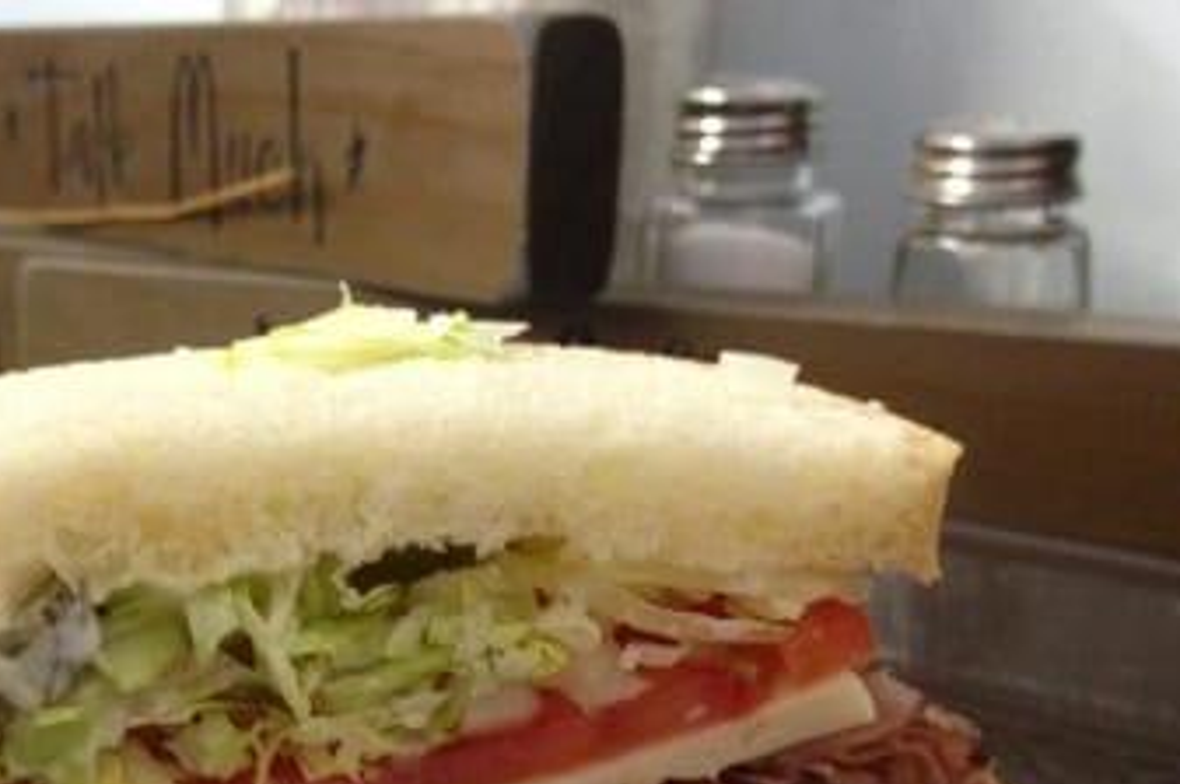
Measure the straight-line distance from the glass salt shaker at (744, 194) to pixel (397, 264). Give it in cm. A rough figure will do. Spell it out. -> nine centimetres
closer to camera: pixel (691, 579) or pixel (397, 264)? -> pixel (691, 579)
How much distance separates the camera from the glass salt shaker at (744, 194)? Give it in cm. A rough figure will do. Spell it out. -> seventy-eight centimetres
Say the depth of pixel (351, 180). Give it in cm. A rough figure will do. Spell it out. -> seventy-six centimetres
